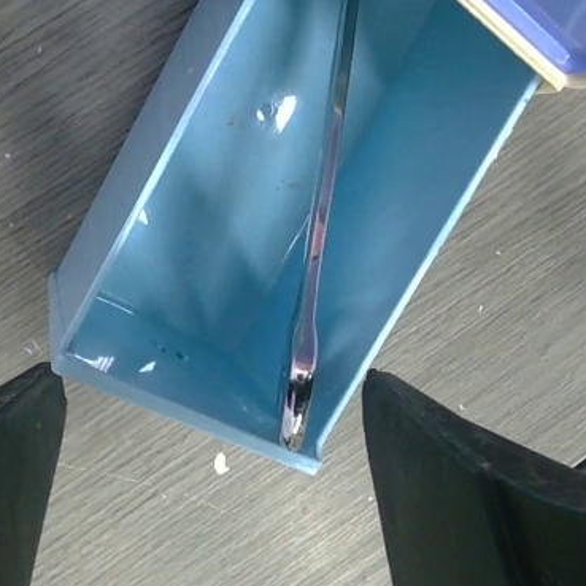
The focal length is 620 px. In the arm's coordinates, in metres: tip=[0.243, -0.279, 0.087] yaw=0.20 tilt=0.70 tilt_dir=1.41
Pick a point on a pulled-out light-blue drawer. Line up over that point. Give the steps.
Pulled-out light-blue drawer: pixel (177, 281)
Where the gripper would land: (156, 313)
Error right in the image ≈ 0.008 m
Error up in the image ≈ 0.010 m
Image right, in the arm's axes = (cos(yaw), sin(yaw)) = (cos(0.20), sin(0.20)) = (0.980, 0.199)
Image up, in the arm's axes = (-sin(yaw), cos(yaw)) = (-0.199, 0.980)
Move = error right × image right + error up × image up = 0.008 × (0.980, 0.199) + 0.010 × (-0.199, 0.980) = (0.006, 0.011) m
Target = tip + move = (0.243, -0.279) + (0.006, 0.011) = (0.249, -0.268) m
Distance to move = √(0.006² + 0.011²) = 0.013 m
Already lined up (within 0.02 m)? 0.013 < 0.02, so yes
